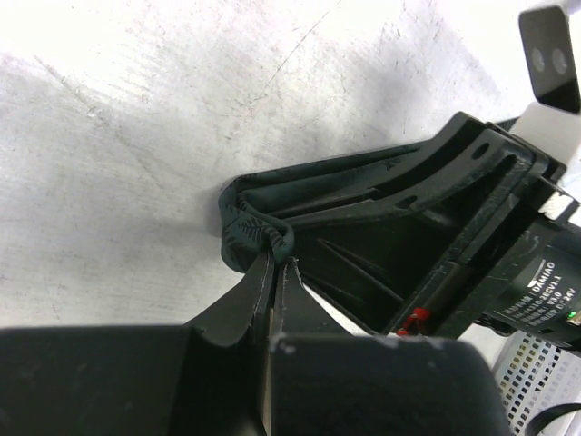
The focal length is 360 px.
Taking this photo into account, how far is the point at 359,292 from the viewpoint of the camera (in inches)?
6.77

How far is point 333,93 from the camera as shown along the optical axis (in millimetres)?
209

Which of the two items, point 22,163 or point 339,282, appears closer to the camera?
point 22,163

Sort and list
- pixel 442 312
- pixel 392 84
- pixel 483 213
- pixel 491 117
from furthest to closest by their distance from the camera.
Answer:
pixel 491 117
pixel 392 84
pixel 442 312
pixel 483 213

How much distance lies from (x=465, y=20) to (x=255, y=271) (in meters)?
0.252

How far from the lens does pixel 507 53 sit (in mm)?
299

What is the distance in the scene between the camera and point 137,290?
179 mm

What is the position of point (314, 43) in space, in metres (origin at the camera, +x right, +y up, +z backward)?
(0.014, 0.096, -0.191)

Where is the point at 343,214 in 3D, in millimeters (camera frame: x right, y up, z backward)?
(25, 3, -161)

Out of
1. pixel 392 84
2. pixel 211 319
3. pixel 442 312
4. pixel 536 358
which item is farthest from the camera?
pixel 536 358

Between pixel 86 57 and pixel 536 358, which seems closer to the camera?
pixel 86 57

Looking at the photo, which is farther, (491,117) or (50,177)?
(491,117)

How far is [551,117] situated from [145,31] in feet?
0.566

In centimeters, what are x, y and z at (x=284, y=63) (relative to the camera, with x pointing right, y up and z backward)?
(-0.2, 8.3, -18.5)

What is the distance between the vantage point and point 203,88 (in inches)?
6.52

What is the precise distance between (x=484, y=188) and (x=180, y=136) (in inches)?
5.17

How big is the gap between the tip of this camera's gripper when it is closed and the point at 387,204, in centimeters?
5.3

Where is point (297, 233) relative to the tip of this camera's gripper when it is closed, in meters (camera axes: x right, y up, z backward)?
(0.009, 0.012, -0.021)

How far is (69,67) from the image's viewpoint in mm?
134

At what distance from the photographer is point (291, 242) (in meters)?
0.149

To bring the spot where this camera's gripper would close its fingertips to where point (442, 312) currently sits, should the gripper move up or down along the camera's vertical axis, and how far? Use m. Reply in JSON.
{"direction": "down", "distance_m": 0.022}

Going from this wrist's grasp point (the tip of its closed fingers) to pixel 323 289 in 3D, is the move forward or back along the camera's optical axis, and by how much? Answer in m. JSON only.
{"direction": "forward", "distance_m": 0.027}

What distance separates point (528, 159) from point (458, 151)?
0.118ft

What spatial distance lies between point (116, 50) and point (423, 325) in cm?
17.4

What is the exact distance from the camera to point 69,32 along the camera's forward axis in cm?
13.1

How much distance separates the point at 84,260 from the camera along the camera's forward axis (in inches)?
6.29

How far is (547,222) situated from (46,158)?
0.620ft
